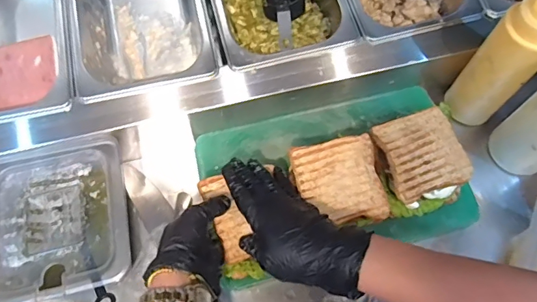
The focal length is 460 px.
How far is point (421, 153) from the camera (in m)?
0.532
